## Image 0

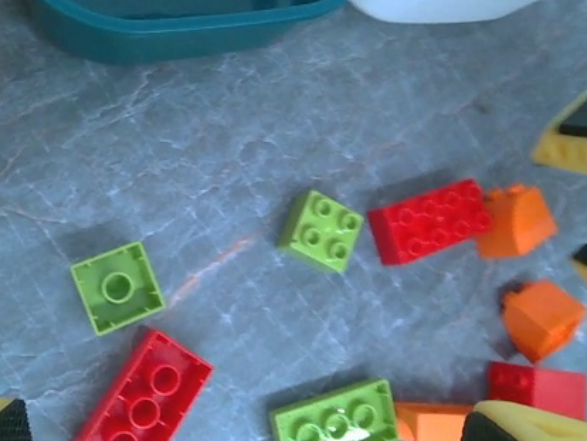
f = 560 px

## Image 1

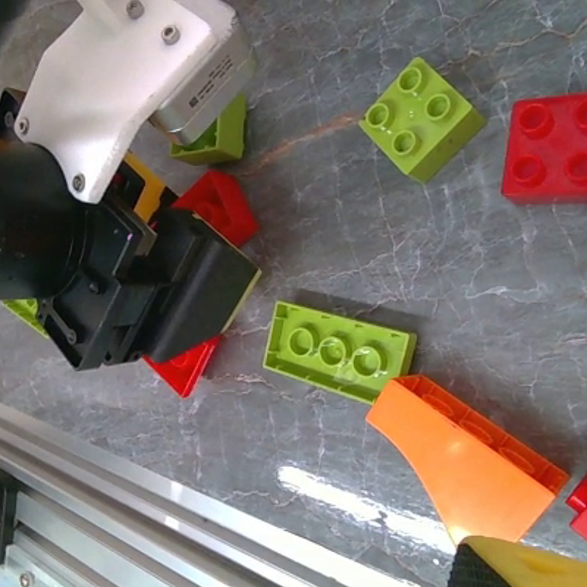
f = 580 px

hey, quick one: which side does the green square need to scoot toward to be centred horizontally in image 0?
Right.

